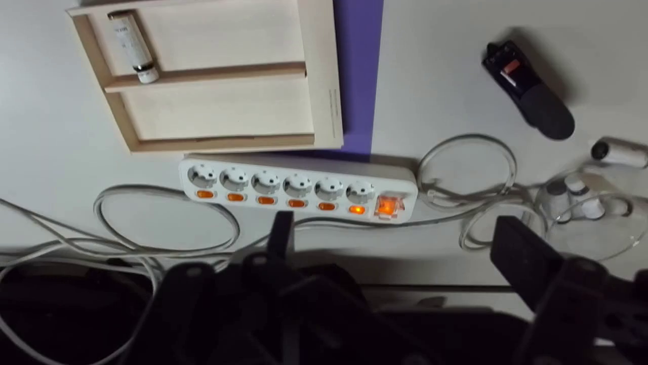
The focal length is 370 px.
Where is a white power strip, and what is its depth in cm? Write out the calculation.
Location: (340, 189)
Edges: (179, 171), (416, 197)
Size in the image = sqrt((416 - 179)**2 + (197 - 171)**2) = 238 px
Physical size ~ 31.4 cm
Distance = focal length * physical size / size in the image = 370 * 31.4 / 238 = 48.8 cm
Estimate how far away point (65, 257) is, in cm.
63.8
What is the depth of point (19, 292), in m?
0.628
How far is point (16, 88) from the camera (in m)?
0.461
